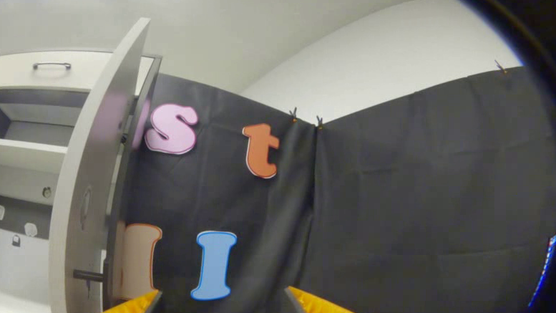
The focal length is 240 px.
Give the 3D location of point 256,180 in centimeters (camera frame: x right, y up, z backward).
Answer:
(-8.6, -11.1, -91.6)

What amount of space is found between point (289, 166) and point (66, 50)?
3.132 ft

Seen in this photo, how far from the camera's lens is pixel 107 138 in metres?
0.239

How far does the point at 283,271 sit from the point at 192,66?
170.6 cm

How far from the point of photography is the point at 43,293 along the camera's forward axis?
0.266 meters

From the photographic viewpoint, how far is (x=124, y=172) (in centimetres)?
35.5

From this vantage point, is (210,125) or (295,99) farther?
(295,99)

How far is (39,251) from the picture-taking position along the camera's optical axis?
0.319m

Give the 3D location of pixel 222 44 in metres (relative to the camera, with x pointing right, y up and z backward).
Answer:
(-0.327, 0.926, -1.424)

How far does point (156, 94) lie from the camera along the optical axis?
2.636ft

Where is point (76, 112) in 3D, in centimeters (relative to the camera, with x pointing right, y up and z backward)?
(-49.5, 16.3, -41.3)

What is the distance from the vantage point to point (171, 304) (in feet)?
1.905

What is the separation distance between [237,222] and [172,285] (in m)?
0.365

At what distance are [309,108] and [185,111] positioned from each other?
697 mm

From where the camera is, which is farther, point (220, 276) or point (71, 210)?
point (220, 276)

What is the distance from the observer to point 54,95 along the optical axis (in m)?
0.318

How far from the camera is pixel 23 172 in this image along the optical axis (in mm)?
348

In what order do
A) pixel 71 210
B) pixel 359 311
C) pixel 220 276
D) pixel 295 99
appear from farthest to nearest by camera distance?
pixel 295 99 → pixel 220 276 → pixel 359 311 → pixel 71 210

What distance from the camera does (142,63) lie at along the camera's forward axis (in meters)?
0.460

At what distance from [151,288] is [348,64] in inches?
59.33

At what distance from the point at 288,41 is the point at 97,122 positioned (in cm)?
156.8

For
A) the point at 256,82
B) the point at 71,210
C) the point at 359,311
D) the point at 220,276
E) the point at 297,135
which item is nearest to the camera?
the point at 71,210
